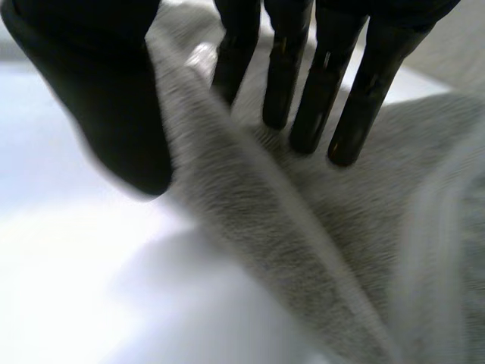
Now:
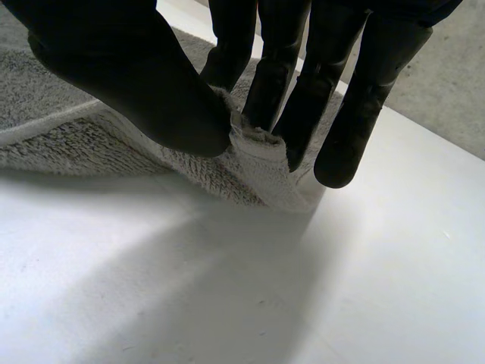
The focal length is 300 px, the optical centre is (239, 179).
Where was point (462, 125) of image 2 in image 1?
out of view
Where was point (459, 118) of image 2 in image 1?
out of view
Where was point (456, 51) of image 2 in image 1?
out of view
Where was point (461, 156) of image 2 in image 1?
out of view
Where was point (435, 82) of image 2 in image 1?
out of view
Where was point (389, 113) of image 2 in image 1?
out of view
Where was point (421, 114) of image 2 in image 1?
out of view
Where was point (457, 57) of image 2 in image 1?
out of view
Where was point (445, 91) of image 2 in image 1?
out of view
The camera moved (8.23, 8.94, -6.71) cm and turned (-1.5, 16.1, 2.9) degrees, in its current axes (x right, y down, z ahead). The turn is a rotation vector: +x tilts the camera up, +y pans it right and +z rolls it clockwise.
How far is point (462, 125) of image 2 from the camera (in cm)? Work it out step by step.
Match in image 1: out of view, so can't triangulate
Depth ≈ 52.5 cm
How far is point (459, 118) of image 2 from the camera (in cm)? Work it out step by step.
Match in image 1: out of view, so can't triangulate
Depth ≈ 52.5 cm
